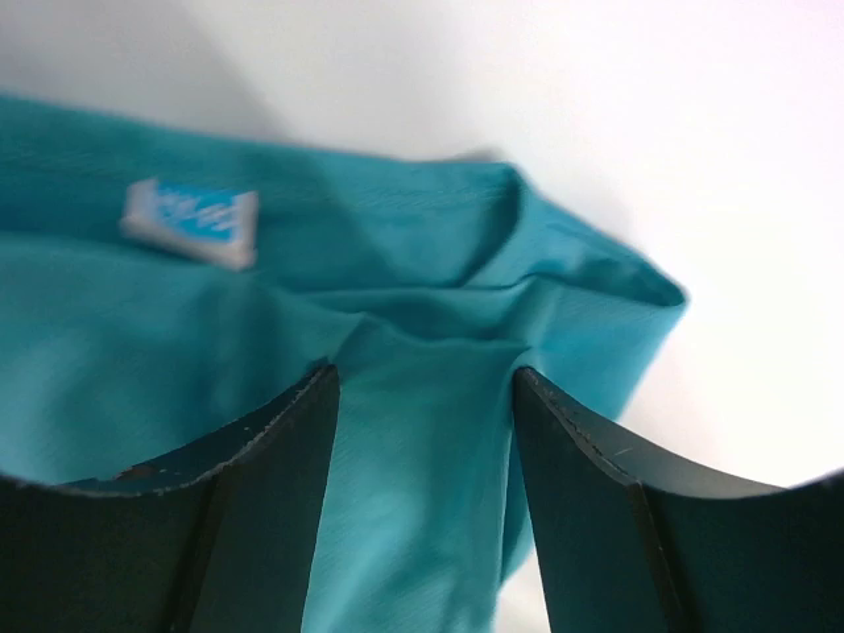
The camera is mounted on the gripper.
> What's the lateral misalignment of the label relative to the jaws?
(A) left 6 centimetres
(B) right 6 centimetres
(A) left 6 centimetres
> If the end effector travels 3 centimetres straight along where it's pointed, does it stop short of the label?
(A) No
(B) Yes
(A) No
